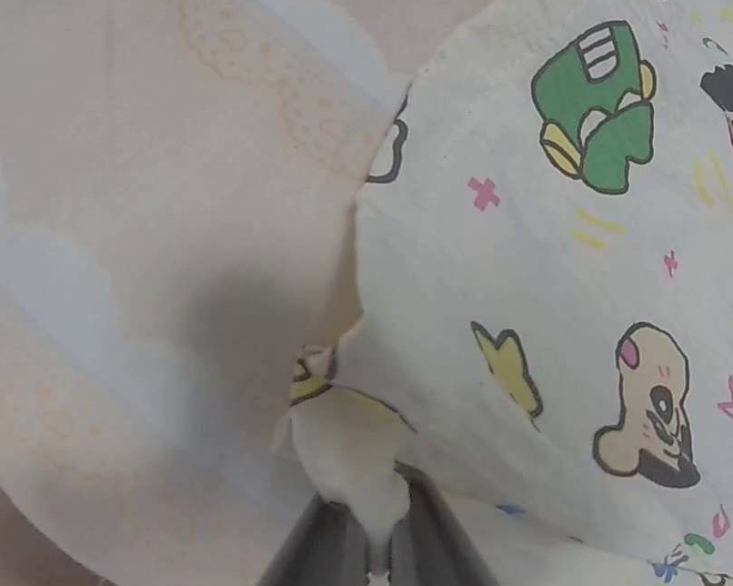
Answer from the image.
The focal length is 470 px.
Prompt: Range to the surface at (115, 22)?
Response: 8.0 cm

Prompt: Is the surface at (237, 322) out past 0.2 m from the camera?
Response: no

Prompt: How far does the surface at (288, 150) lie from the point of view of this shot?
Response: 9.0 cm

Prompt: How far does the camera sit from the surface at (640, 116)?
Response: 12.1 cm

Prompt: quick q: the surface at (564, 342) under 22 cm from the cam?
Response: yes

